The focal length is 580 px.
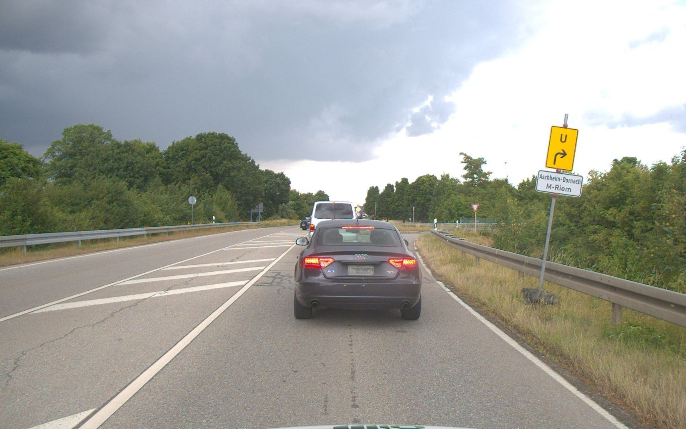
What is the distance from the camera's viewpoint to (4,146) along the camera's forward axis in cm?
5898

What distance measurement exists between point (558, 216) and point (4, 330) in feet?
103

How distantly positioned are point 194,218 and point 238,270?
2873 cm

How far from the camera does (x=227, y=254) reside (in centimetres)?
2079

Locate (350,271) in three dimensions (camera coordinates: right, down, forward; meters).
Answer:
(0.02, 0.75, 7.51)

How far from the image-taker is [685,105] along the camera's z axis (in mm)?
5361

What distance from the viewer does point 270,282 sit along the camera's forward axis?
12.7 meters

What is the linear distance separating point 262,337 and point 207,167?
7113 cm

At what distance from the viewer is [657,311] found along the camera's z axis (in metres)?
6.03

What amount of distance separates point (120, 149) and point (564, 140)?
220 ft

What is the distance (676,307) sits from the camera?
5.78 meters

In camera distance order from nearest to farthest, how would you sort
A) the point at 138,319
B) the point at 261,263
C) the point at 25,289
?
the point at 138,319, the point at 25,289, the point at 261,263

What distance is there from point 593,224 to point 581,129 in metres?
24.0

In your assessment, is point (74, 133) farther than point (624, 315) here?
Yes

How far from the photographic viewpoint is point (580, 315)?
7.38 metres

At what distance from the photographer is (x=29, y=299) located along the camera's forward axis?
9.82 meters

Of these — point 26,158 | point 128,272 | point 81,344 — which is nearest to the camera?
point 81,344

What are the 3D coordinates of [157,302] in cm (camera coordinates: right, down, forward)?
(-320, 146, 964)

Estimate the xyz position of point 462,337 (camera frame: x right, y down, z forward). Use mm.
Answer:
(1421, 1492, 7166)

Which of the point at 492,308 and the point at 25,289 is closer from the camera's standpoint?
the point at 492,308

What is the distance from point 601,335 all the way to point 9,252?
20.0 m

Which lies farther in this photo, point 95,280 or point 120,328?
point 95,280

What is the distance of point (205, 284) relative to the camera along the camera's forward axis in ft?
40.0
